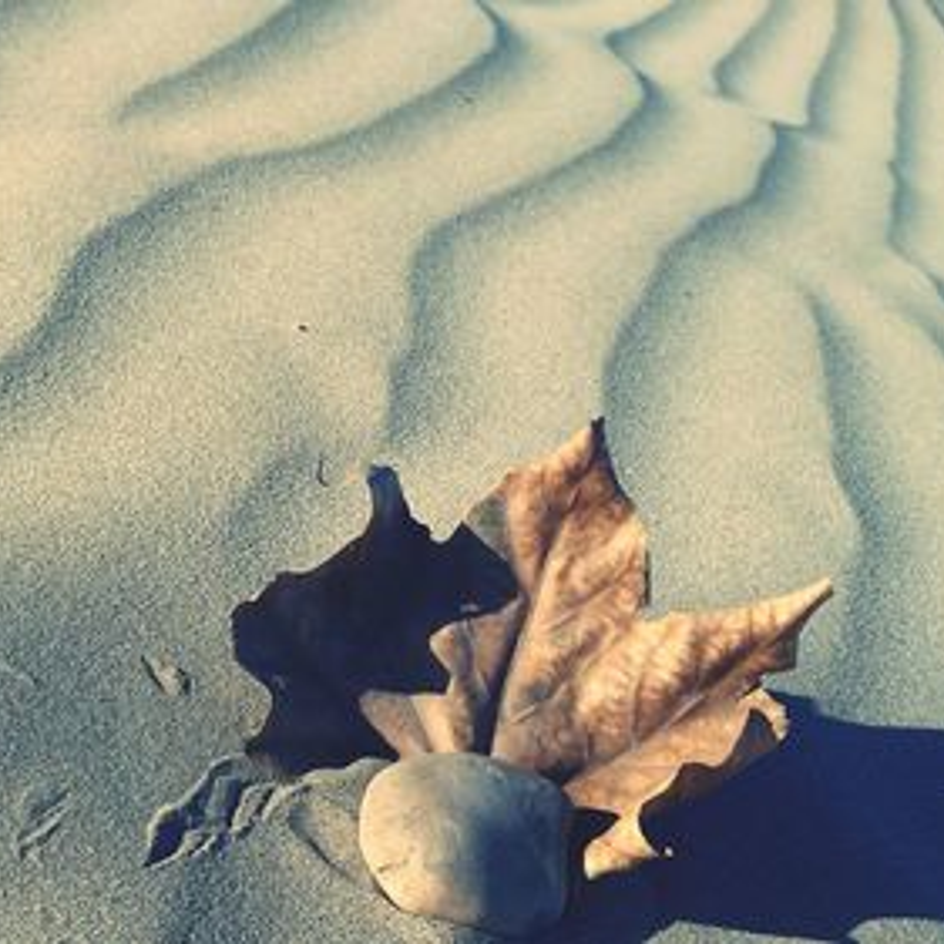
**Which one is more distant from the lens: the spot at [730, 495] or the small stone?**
The spot at [730, 495]

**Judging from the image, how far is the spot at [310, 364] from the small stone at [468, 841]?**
25.5 cm

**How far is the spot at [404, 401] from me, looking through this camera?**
93.5 cm

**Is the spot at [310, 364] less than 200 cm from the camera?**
Yes

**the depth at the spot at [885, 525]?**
94.0 cm

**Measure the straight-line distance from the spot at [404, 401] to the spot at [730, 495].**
10.5 cm

